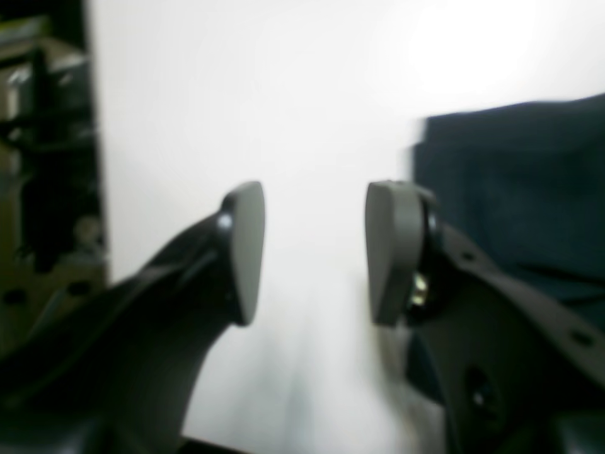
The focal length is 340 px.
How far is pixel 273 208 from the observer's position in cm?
19.4

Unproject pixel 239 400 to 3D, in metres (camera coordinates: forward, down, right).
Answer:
(0.205, 0.103, -0.037)

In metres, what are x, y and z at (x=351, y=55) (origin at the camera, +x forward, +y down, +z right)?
(0.175, -0.088, 0.025)

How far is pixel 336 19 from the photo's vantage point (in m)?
0.178

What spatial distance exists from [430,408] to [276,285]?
100 millimetres

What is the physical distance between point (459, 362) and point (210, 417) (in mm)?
187

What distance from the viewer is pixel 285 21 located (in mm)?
189

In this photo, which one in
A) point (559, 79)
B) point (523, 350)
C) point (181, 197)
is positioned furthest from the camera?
point (181, 197)

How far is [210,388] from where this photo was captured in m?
0.214

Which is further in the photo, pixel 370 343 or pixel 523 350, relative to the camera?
pixel 370 343

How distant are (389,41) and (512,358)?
0.519 feet

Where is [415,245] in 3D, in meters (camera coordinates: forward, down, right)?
(0.081, 0.004, 0.027)

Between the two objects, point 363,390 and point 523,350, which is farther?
point 363,390

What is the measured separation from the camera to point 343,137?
0.178 metres

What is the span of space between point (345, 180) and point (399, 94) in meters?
0.049

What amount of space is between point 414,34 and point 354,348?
15.9 centimetres

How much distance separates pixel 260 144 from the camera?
0.197 metres

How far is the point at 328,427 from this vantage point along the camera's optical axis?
183 millimetres

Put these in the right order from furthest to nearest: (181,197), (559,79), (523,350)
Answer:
(181,197) > (559,79) > (523,350)

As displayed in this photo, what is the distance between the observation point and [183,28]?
0.712ft

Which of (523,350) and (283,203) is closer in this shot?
(523,350)

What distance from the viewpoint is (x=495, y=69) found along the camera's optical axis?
0.497 ft

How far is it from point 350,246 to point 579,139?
0.360ft
